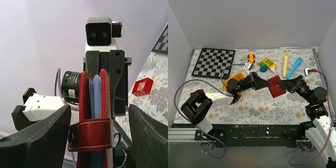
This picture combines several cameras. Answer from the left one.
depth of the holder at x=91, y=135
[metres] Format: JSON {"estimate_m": 0.118}
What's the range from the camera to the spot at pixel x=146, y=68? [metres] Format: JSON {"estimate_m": 0.802}
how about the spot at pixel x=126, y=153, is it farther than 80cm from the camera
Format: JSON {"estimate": false}
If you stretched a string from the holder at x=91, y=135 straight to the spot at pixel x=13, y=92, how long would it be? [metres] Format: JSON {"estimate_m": 0.810}
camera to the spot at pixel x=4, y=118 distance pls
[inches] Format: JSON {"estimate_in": 34.1}
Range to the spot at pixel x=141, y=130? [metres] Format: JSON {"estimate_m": 0.099}
